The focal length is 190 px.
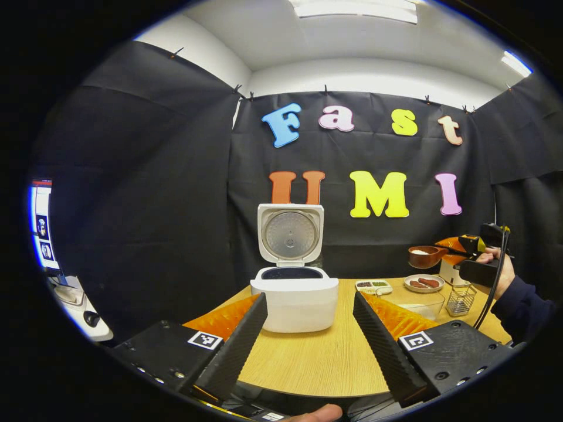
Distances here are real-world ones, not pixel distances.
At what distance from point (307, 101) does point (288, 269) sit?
1.17 meters

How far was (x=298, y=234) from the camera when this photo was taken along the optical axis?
631 millimetres

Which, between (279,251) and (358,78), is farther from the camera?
(358,78)

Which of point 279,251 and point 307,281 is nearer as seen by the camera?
point 307,281

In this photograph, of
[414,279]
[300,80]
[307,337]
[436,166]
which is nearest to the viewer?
[307,337]

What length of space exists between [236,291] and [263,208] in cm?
73.3

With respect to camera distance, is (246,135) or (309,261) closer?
(309,261)

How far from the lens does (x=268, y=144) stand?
1.10 metres

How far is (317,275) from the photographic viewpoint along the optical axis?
55.3 cm

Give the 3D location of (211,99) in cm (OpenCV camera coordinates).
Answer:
(-46.4, -74.6, 88.7)

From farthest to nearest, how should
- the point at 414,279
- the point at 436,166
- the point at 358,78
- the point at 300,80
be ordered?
the point at 300,80 → the point at 358,78 → the point at 436,166 → the point at 414,279

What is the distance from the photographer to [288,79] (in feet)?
3.77

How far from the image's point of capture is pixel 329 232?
95.6 cm

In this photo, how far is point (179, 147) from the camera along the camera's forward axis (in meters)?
0.78

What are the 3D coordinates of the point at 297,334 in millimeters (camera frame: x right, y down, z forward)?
(22, 358, 381)

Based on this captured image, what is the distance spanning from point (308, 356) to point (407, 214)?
2.991 ft

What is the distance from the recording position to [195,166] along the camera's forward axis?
0.87 meters

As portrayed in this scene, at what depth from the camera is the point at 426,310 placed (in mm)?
348

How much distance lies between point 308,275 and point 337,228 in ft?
1.46

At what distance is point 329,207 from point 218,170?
0.66 metres

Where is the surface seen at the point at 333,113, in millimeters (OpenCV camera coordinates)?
(296, -706, 1011)

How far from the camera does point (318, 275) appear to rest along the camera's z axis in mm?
550

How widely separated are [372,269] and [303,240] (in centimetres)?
53.1
